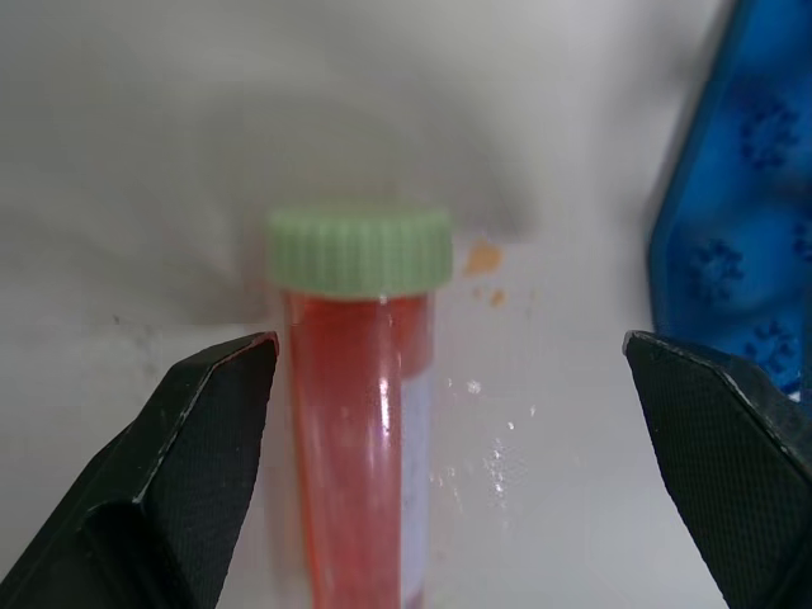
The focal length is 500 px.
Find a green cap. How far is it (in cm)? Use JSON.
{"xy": [336, 253], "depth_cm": 8.4}
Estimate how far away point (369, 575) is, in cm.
10.7
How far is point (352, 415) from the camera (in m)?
0.095
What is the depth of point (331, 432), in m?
0.097
